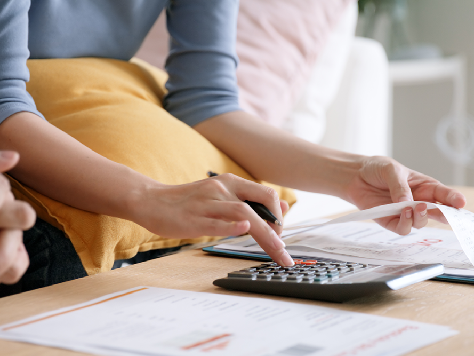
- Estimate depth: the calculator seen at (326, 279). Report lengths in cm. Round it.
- 62 cm.
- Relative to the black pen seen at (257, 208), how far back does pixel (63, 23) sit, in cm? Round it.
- 23 cm.
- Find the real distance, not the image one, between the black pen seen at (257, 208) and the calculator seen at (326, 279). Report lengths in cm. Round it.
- 10 cm.
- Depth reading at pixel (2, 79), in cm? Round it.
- 80 cm.
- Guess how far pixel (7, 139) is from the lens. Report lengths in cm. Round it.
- 78 cm.
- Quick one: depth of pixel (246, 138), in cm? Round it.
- 94 cm.
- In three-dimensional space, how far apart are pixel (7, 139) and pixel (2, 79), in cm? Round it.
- 6 cm.
